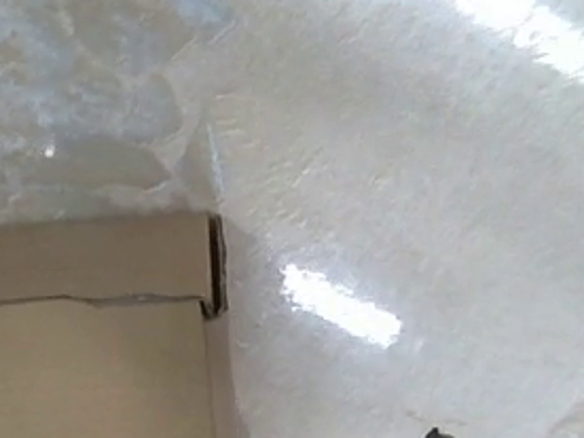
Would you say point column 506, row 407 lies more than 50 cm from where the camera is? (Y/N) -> N
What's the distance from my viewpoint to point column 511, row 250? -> 24.0 cm
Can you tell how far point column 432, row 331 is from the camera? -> 24.6 cm
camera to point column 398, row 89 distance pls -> 22.1 cm
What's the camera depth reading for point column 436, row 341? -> 24.7 cm
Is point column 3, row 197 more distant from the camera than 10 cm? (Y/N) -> Y
